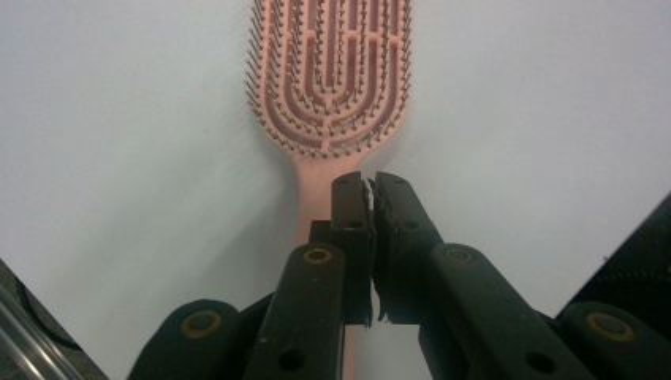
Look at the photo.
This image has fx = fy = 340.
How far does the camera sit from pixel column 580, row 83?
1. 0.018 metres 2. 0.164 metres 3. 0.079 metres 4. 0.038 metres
2.
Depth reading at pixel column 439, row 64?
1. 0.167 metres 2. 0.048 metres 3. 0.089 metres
1.
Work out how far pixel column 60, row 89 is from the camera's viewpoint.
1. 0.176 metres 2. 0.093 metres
1.
